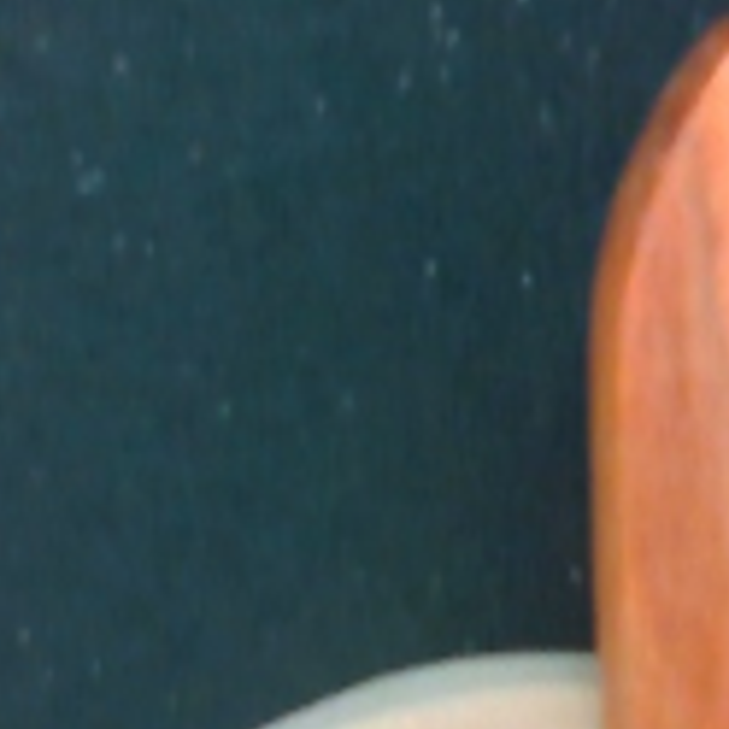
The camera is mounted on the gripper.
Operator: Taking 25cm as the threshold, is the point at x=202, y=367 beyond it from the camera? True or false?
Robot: False.
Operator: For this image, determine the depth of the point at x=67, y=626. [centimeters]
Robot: The point at x=67, y=626 sits about 11.1cm away.
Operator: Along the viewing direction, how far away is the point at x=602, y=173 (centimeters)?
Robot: Estimated at 10.8cm.
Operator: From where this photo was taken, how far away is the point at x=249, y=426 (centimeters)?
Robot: I'd estimate 11.0cm.
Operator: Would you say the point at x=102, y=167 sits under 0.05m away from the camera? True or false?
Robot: False.
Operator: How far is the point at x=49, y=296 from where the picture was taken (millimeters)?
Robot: 109mm.
